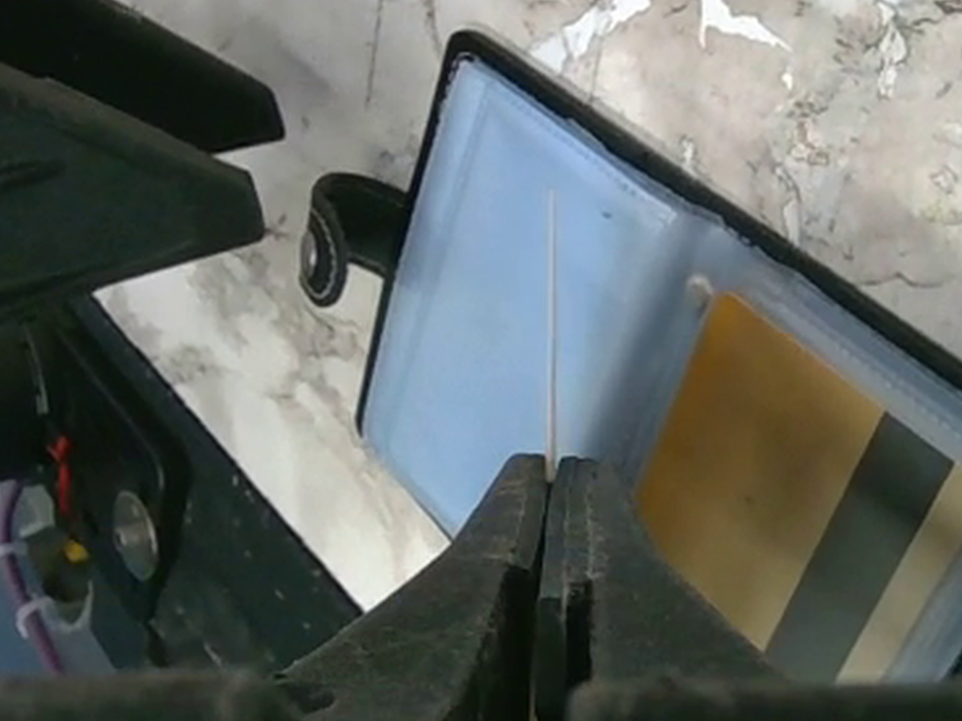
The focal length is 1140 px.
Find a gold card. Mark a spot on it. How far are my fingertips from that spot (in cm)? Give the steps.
Where the fingertips would meet: pixel (561, 481), depth ≈ 14.9 cm
Gold card: pixel (811, 509), depth ≈ 17.3 cm
Ahead = object depth − fingertip depth = 17.3 − 14.9 = 2.4 cm
Right of the fingertips ≈ 3.7 cm
Down from the fingertips ≈ 0.7 cm
Straight-line distance = √(ahead² + right² + down²) = √(2.4² + 3.7² + 0.7²) = 4.5 cm
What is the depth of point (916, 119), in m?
0.167
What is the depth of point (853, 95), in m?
0.174
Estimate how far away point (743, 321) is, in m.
0.179
